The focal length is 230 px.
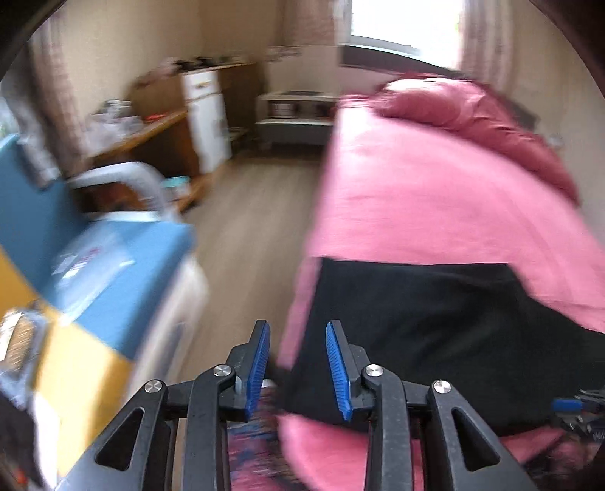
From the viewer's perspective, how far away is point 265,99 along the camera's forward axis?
4.358ft

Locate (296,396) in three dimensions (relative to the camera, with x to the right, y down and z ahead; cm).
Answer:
(-0.1, 13.1, 20.3)

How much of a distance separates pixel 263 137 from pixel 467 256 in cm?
152.3

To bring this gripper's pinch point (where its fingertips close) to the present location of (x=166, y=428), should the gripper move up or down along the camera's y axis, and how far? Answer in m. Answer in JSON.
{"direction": "down", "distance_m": 0.020}

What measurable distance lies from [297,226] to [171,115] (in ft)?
2.557

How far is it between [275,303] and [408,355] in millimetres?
602

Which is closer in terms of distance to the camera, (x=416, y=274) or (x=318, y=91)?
(x=416, y=274)

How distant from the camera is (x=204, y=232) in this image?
102.2cm

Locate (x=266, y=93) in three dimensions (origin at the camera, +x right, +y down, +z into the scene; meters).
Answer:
(-0.240, -1.333, 1.463)

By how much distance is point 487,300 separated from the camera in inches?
8.91

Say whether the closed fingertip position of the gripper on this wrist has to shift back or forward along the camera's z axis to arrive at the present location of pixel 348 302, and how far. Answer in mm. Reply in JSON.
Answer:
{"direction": "forward", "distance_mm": 127}

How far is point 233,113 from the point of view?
1575 millimetres

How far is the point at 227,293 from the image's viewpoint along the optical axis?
0.813 m

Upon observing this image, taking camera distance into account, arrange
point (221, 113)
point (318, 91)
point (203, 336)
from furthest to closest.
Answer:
point (318, 91) → point (221, 113) → point (203, 336)

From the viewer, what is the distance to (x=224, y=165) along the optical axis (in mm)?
1371

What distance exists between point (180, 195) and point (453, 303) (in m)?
1.090

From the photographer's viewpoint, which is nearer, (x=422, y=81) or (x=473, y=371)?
(x=473, y=371)

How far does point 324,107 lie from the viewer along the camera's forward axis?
1.390 metres

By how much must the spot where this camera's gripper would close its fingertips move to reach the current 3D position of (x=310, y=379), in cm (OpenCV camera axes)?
(1.3, 8.0, 8.1)

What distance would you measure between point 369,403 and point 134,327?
484 millimetres

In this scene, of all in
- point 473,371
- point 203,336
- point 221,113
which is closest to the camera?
point 473,371

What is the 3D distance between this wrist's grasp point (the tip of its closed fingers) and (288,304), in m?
0.662

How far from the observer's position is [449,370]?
0.197 meters

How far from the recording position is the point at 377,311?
24.7 centimetres

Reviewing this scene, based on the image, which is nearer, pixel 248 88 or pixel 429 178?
pixel 429 178

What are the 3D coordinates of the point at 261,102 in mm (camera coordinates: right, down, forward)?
(-252, -1144, 1354)

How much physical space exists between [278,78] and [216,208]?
1175 millimetres
